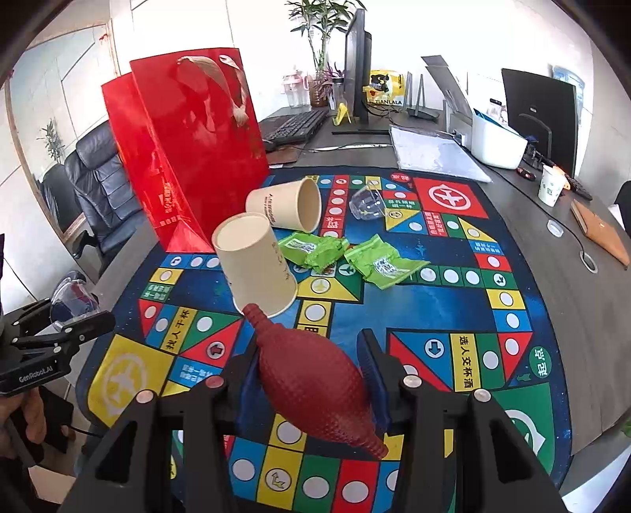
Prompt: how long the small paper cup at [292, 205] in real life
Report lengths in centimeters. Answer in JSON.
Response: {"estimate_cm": 10.4}

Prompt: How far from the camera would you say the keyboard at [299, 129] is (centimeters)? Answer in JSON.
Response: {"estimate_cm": 64.7}

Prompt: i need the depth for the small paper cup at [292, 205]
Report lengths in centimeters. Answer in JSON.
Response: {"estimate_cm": 28.3}

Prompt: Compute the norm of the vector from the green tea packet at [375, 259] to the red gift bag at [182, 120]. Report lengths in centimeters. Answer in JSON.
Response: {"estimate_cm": 29.7}

